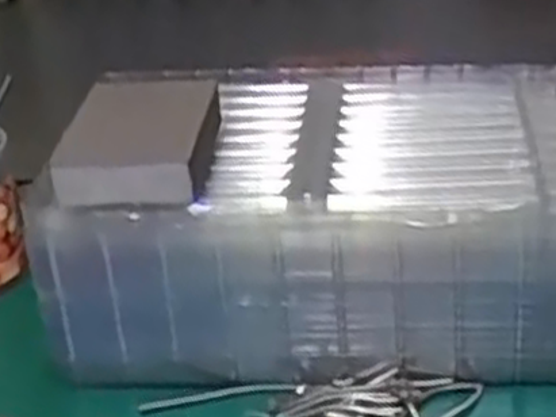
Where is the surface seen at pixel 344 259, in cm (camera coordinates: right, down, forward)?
(3.1, 2.4, 48.7)

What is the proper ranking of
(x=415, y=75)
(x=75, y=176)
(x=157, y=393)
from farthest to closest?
(x=415, y=75), (x=157, y=393), (x=75, y=176)

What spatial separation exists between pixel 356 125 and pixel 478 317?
124mm

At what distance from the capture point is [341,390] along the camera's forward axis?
1.684 ft

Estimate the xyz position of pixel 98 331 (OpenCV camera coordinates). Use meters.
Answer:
(-0.090, 0.061, 0.520)

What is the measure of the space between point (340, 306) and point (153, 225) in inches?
3.82

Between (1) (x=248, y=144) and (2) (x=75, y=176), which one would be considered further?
(1) (x=248, y=144)

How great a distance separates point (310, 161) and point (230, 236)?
5.8 cm

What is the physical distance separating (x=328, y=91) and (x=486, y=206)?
14.5cm

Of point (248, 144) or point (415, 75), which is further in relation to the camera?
point (415, 75)

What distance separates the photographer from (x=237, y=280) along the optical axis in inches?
19.54

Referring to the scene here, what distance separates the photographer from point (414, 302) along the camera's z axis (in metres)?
0.49

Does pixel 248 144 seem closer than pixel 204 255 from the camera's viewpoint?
No

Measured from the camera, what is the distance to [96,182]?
0.48 meters

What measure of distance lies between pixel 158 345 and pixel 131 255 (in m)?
0.05

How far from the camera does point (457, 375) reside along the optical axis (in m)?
0.52

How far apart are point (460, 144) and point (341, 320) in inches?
4.29

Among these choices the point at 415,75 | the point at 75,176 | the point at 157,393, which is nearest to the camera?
the point at 75,176

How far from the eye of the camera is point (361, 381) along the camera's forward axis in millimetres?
520

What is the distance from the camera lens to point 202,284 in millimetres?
498

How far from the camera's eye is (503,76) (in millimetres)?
593

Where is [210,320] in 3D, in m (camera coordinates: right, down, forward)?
(-0.033, 0.054, 0.505)

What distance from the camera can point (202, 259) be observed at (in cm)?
49.1
